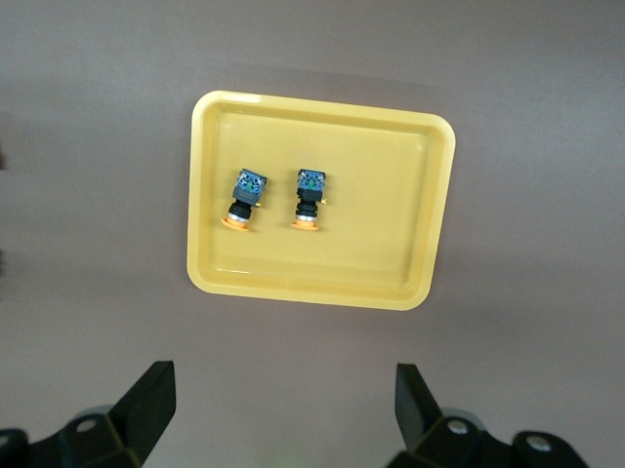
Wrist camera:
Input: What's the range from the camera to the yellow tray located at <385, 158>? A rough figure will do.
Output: Its depth is about 51 cm.
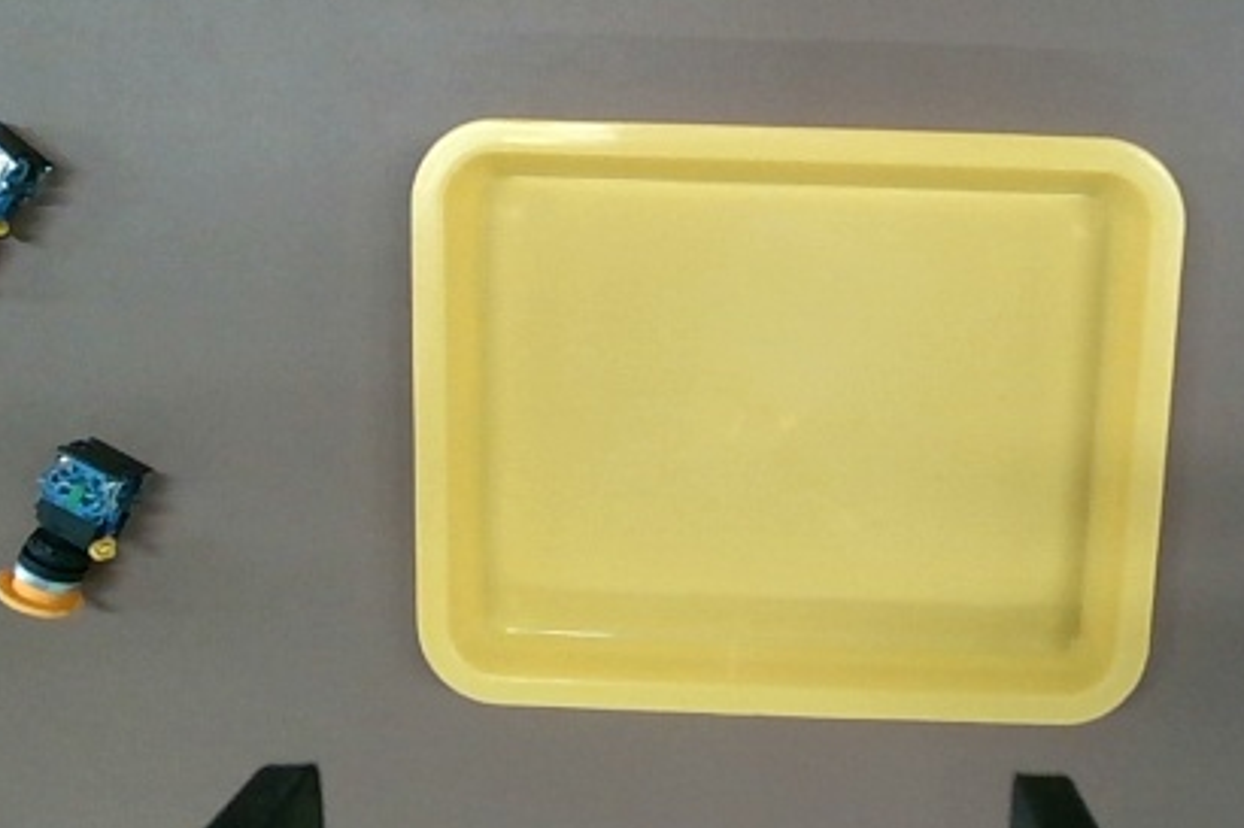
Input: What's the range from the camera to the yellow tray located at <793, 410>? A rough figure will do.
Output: Its depth is about 55 cm.
